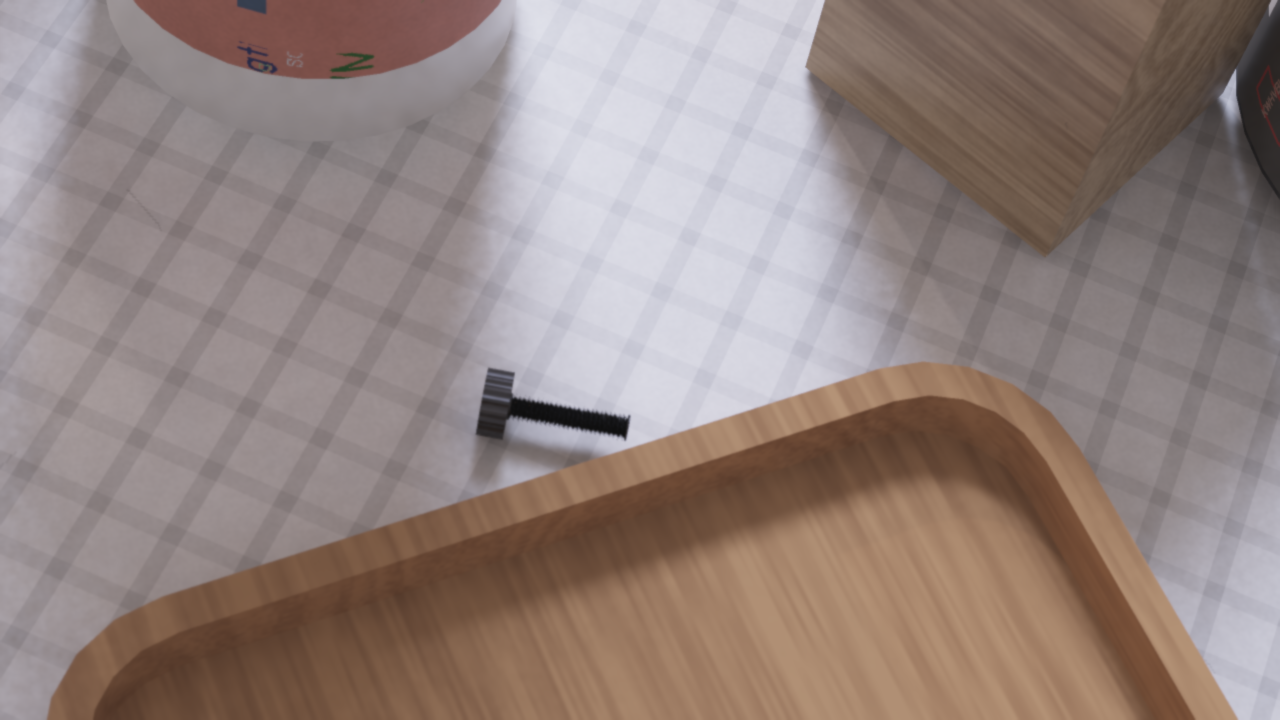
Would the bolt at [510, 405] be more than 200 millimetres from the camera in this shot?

yes

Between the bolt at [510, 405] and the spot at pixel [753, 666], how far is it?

50 millimetres

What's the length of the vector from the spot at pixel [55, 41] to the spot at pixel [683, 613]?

132 millimetres

